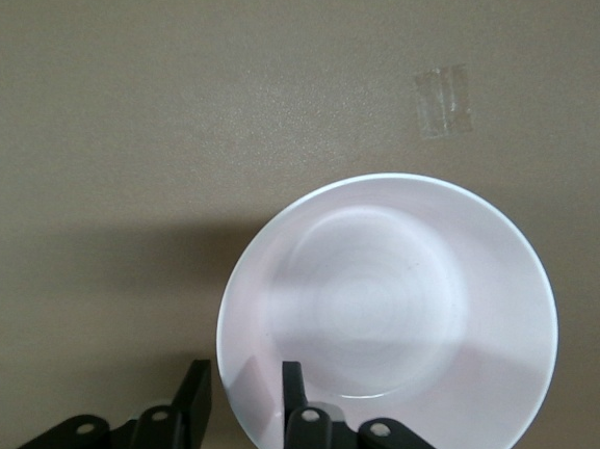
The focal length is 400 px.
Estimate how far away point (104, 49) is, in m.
0.173
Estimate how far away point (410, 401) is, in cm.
18.0
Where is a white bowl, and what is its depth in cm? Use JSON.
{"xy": [390, 282], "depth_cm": 18.2}
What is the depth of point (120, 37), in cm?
17.3
